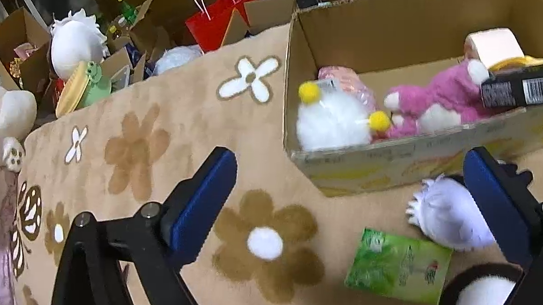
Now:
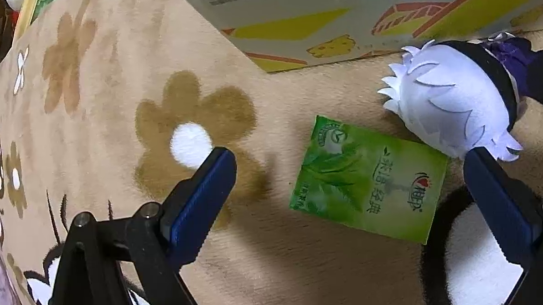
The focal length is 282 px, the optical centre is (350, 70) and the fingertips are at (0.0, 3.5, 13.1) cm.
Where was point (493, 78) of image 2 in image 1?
[477, 201]
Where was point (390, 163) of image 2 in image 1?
[412, 255]
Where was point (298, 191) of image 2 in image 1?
[352, 274]
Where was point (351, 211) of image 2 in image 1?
[387, 286]
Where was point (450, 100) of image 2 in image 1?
[450, 216]
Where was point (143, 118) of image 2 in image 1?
[221, 220]
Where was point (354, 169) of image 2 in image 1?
[389, 260]
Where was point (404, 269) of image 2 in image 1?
out of view
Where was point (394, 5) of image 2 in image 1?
[416, 161]
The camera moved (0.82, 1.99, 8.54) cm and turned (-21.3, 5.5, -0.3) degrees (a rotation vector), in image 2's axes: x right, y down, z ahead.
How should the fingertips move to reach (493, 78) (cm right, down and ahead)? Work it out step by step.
In image 1: (477, 201)
Lens distortion: too large to triangulate
Depth ≈ 12.2 cm
Right of the camera ≈ 6.8 cm
Down from the camera ≈ 0.4 cm
Offset = (right, down, depth) − fingertips = (6.8, 0.4, 12.2) − (0.0, 3.5, 13.1) = (6.8, -3.1, -0.9) cm
Between the fingers? no
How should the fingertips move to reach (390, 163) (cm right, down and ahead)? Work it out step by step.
In image 1: (412, 255)
Lens distortion: too large to triangulate
Depth ≈ 13.3 cm
Right of the camera ≈ 2.0 cm
Down from the camera ≈ 4.6 cm
Offset = (right, down, depth) − fingertips = (2.0, 4.6, 13.3) − (0.0, 3.5, 13.1) = (2.0, 1.1, 0.2) cm
Between the fingers? maybe
